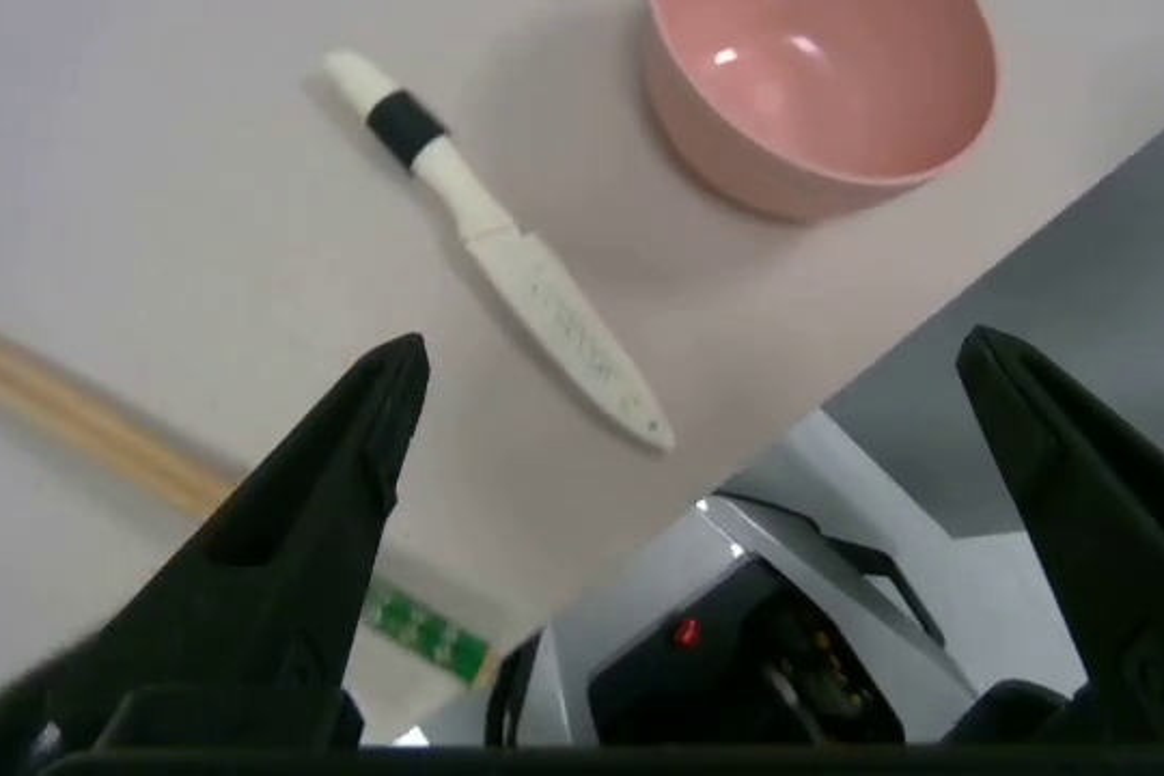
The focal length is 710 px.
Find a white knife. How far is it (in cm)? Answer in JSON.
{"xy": [524, 270], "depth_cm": 28.5}
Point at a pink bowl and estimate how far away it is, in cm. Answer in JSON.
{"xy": [826, 95], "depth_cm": 34.2}
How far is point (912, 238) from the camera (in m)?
0.348
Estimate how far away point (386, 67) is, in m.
0.308
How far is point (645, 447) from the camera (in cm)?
28.4
